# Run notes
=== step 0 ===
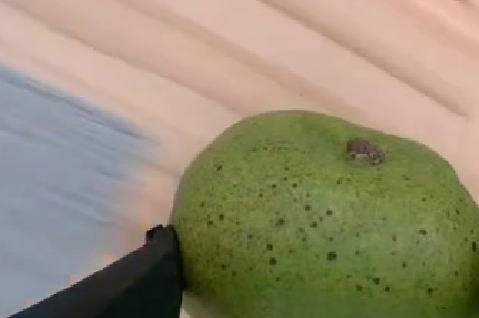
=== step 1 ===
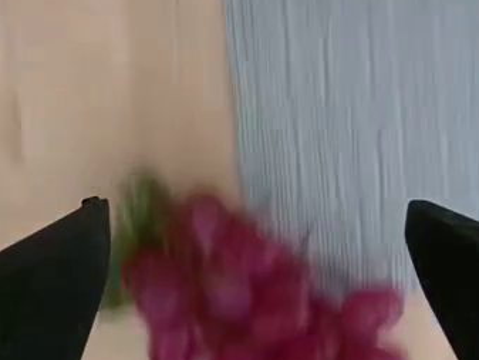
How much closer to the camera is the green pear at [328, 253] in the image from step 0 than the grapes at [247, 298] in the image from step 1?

8.3cm

